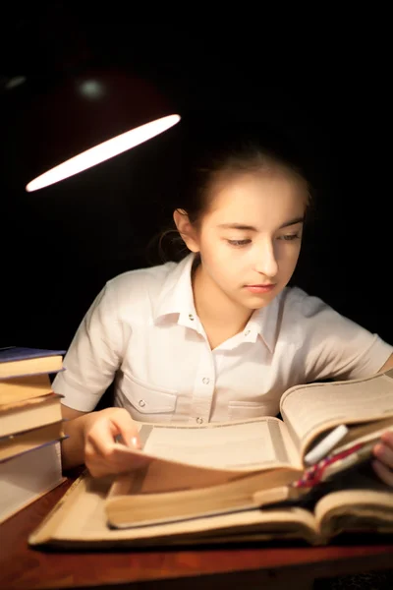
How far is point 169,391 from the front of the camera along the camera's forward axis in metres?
1.04

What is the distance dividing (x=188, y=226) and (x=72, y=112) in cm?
37

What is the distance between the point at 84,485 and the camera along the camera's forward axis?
78 cm

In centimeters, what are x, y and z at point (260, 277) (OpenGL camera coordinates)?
(11, 3, -89)

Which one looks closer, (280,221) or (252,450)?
(252,450)

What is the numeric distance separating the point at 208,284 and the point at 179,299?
73 millimetres

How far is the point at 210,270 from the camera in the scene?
0.96 metres

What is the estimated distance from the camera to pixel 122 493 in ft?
2.21

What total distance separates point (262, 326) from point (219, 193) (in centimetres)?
29

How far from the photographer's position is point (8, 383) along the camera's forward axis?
0.75m

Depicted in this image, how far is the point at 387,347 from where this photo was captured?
1.04 metres

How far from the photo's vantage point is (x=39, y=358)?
2.53 ft

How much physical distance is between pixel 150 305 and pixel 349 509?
1.88 feet

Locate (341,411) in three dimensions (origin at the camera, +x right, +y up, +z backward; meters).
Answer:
(0.20, -0.16, -0.71)

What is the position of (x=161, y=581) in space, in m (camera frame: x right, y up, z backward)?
(-0.04, -0.33, -0.60)

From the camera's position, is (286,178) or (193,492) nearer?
(193,492)

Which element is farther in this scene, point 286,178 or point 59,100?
point 286,178

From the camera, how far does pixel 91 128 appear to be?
2.27 ft

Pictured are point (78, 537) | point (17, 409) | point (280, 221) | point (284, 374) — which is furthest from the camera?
point (284, 374)

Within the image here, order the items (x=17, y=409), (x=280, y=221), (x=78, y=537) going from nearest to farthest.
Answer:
(x=78, y=537) < (x=17, y=409) < (x=280, y=221)

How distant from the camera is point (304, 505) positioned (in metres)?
0.67

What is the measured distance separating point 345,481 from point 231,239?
0.42m

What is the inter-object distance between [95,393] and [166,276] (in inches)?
11.3
